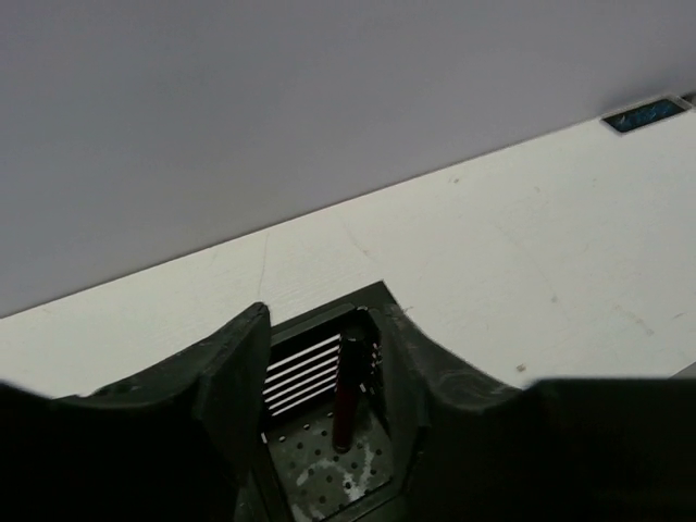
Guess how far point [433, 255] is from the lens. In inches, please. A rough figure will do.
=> Roughly 15 inches
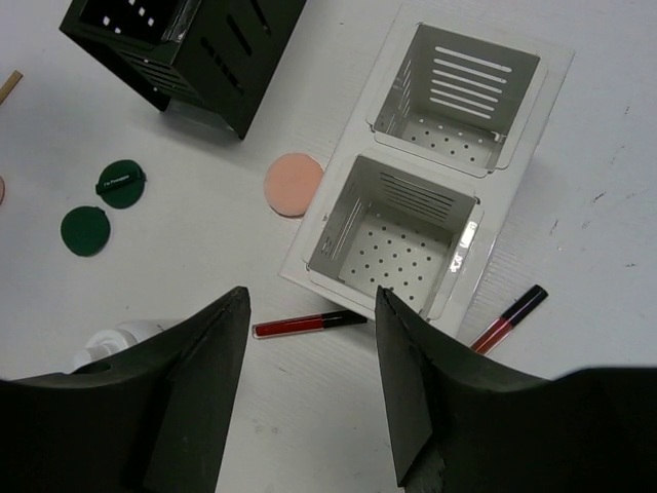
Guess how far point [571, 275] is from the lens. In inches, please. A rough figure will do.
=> Roughly 13 inches
